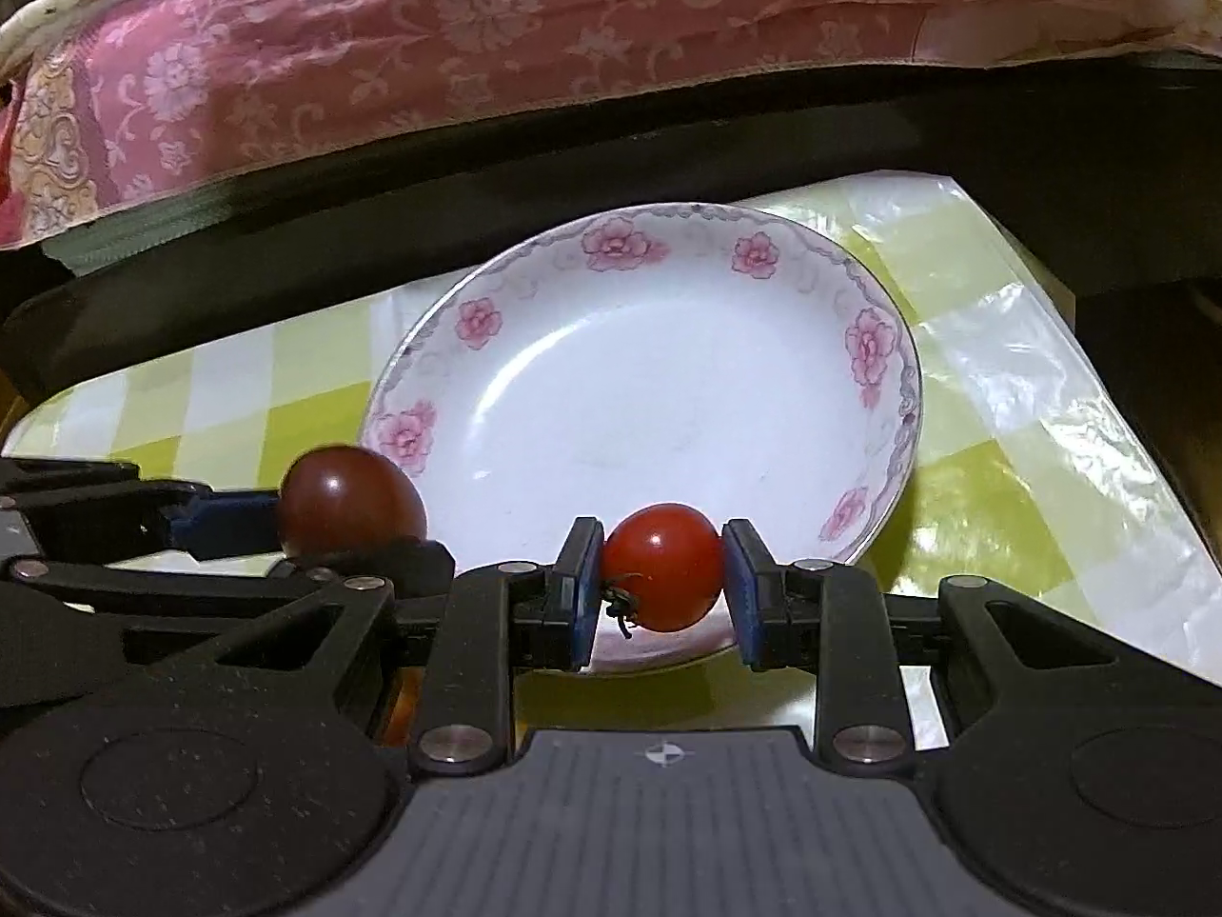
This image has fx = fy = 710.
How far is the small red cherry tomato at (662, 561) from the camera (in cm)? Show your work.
Actual span ~ 2.6 cm
Edges: (662, 503), (662, 633)
Span in the image = 633 - 503 = 130 px
Depth = focal length * actual span / span in the image = 710 * 2.6 / 130 = 14.2 cm
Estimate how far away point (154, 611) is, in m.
0.093
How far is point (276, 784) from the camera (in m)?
0.044
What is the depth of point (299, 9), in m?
0.254
